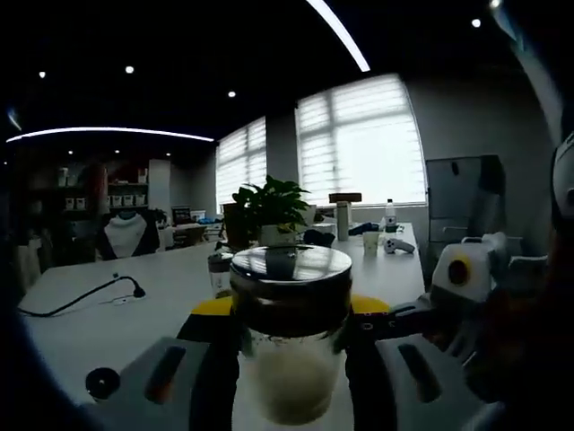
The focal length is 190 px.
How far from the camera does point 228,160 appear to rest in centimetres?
375.6

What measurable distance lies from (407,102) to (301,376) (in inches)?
100.72

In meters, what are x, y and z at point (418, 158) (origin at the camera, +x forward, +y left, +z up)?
(1.729, -1.415, 0.631)

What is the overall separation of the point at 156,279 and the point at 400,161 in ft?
7.69

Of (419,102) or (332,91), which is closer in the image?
(419,102)

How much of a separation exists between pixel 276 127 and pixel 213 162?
203.8 cm

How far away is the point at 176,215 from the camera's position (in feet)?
8.85

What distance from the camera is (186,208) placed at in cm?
289.2

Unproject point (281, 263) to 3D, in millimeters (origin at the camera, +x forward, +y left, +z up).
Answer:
(77, 5, -21)

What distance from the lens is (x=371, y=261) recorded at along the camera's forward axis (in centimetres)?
61.2

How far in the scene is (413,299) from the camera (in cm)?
31.0

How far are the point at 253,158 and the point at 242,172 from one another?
38.4 cm

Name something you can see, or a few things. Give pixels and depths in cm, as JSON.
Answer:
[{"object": "steel lid", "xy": [291, 262], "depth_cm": 7.8}]

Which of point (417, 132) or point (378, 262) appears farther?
point (417, 132)

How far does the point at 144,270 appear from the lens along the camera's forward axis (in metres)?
0.55

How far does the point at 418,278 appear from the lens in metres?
0.40

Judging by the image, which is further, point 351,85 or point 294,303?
point 351,85

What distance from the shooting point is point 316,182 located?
2575 millimetres
